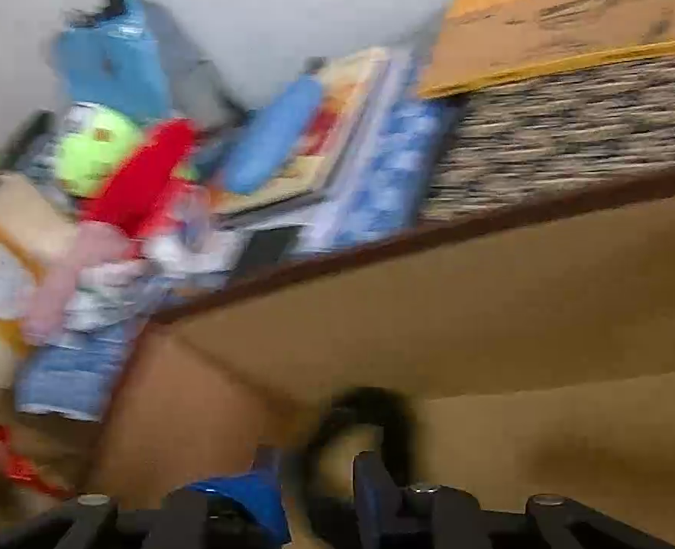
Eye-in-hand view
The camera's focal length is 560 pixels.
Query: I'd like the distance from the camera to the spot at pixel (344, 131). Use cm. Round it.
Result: 53 cm
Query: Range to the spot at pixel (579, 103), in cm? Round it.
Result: 37 cm
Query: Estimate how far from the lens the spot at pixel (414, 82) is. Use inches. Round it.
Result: 21 in
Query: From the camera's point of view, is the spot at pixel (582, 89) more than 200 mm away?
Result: Yes
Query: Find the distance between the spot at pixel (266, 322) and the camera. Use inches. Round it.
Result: 11 in
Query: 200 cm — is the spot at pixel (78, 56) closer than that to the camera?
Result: Yes
